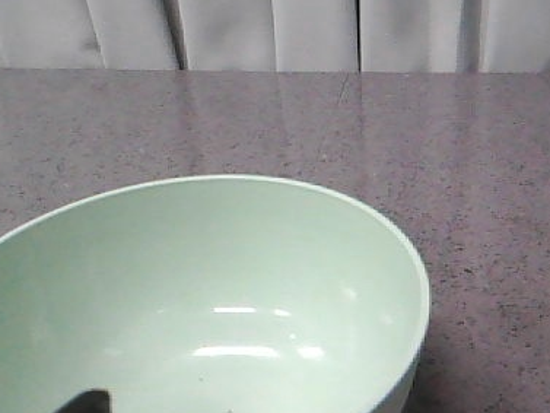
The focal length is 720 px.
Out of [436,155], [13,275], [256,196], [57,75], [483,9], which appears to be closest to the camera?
[13,275]

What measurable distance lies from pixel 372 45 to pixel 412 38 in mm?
42

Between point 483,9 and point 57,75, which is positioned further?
point 57,75

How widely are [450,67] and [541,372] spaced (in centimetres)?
45.4

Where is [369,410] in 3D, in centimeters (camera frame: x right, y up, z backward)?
(3.0, -6.4, -22.3)

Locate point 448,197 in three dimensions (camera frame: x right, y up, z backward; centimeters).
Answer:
(13.0, 0.7, -53.0)

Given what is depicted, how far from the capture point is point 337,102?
2.315 ft

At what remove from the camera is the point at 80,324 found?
35.8 centimetres

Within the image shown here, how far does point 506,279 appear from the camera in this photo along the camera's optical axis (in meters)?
0.44

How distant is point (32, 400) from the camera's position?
0.33 m

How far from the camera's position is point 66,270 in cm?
35.5

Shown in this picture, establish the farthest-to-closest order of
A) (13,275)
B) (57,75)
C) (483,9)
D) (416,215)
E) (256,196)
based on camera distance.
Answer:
(57,75) > (483,9) > (416,215) > (256,196) > (13,275)

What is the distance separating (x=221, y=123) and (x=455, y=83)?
241mm

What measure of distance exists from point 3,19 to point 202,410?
61.7cm

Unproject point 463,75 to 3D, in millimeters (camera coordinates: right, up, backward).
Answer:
(196, 137, -741)

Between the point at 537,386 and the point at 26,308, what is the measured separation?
9.89 inches

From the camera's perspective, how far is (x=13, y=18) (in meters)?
0.82

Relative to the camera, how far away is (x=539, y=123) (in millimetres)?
627

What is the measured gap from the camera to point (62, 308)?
35.3cm

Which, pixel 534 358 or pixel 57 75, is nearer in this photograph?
pixel 534 358

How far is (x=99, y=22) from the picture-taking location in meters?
0.80

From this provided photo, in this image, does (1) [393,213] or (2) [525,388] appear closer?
(2) [525,388]

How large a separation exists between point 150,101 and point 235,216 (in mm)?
401
